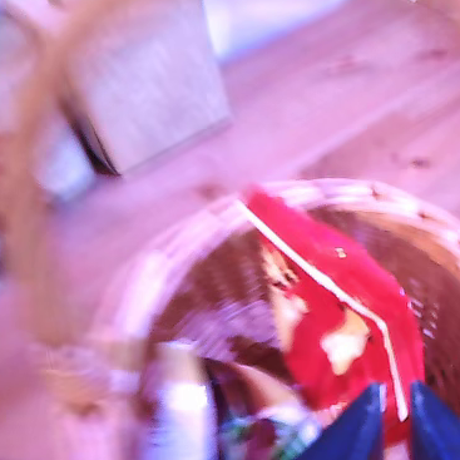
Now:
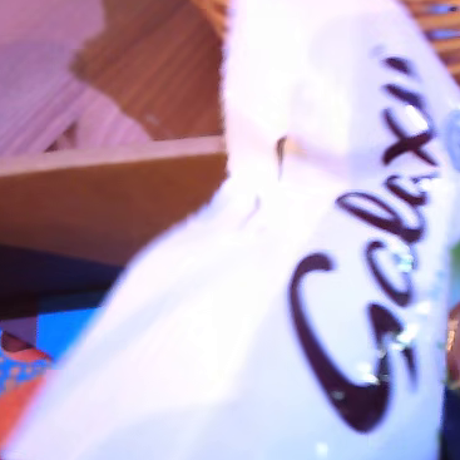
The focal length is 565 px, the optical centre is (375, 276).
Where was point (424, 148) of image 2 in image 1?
out of view
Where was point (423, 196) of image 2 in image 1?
out of view
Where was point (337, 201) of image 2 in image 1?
out of view
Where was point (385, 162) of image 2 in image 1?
out of view
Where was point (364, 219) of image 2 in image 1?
out of view
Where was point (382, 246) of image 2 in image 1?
out of view
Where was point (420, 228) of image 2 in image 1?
out of view
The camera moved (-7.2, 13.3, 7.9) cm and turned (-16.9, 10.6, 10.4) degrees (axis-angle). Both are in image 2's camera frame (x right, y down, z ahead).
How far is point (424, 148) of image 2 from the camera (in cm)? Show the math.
Same point in image 1: out of view, so can't triangulate
Estimated depth ~ 13.1 cm
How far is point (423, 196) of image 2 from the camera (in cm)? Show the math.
Same point in image 1: out of view, so can't triangulate
Estimated depth ~ 12.8 cm
